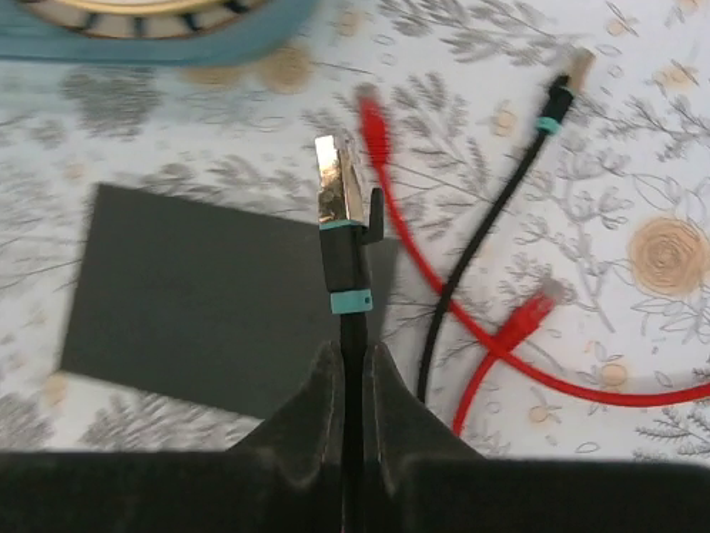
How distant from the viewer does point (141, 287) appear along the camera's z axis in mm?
280

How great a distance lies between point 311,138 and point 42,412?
0.212 metres

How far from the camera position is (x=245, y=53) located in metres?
0.302

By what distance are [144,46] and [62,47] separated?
0.075 metres

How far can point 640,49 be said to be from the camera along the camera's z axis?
28.6 cm

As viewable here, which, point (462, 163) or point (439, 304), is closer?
point (439, 304)

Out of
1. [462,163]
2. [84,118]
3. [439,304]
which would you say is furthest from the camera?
[84,118]

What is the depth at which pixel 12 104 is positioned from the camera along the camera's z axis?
32.2 centimetres

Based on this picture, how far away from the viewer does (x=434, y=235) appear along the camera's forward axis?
291 mm

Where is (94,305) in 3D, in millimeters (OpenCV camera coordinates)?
(-131, 20, 282)

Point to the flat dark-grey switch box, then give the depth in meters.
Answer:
(221,299), 0.275 meters

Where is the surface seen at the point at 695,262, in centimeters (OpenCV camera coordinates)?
(17.0, -0.2, 27.6)

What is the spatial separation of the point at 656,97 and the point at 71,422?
0.355 m

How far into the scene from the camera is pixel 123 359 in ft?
0.914

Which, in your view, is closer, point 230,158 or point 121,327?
point 121,327

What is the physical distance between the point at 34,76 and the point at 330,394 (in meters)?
0.310

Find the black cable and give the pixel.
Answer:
[352,327]

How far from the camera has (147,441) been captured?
0.971 ft

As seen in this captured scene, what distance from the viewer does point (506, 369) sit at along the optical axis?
28.3 centimetres
